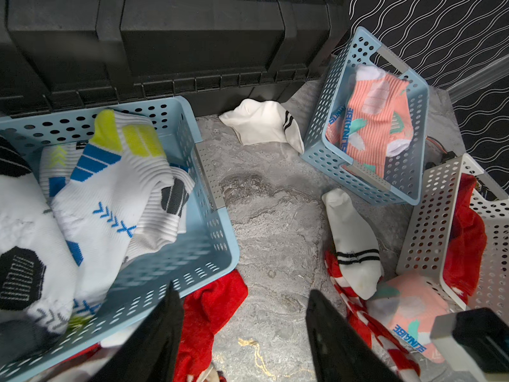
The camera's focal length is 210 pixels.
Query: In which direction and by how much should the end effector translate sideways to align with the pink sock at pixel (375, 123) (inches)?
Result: right: 9.7
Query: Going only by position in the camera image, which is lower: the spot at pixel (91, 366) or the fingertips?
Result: the spot at pixel (91, 366)
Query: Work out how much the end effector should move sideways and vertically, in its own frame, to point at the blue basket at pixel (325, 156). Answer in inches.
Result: right: 5.3 and down: 1.6
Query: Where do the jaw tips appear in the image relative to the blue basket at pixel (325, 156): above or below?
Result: below
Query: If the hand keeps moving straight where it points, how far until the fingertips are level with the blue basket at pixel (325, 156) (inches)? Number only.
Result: 11.1
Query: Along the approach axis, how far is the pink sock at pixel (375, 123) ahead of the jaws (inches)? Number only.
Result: 13.8
